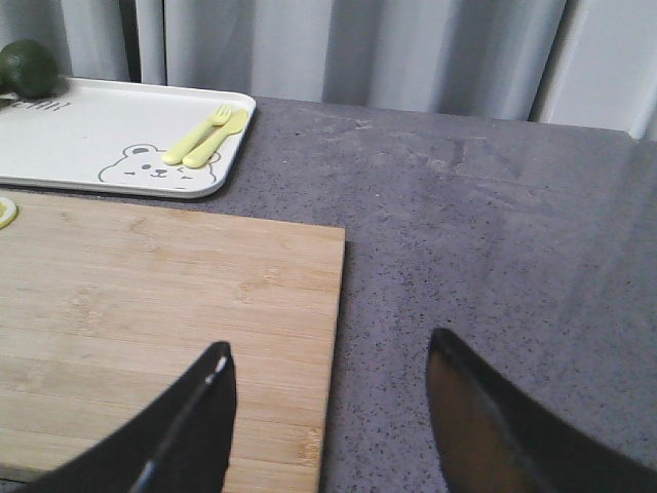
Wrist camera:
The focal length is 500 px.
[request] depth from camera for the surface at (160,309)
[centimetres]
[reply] ~34.6 centimetres
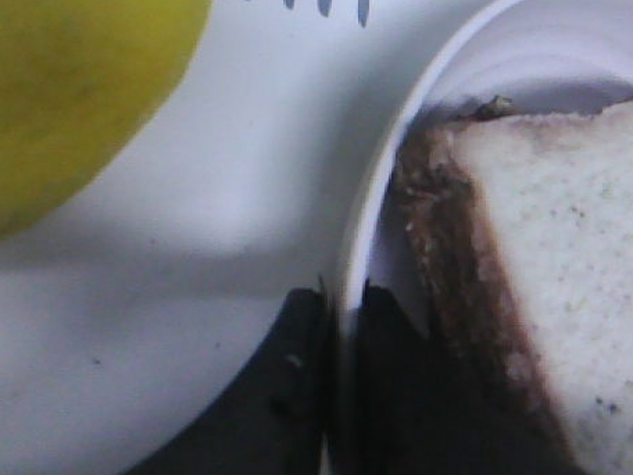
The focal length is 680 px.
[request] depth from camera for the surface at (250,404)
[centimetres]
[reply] ~8.3 centimetres
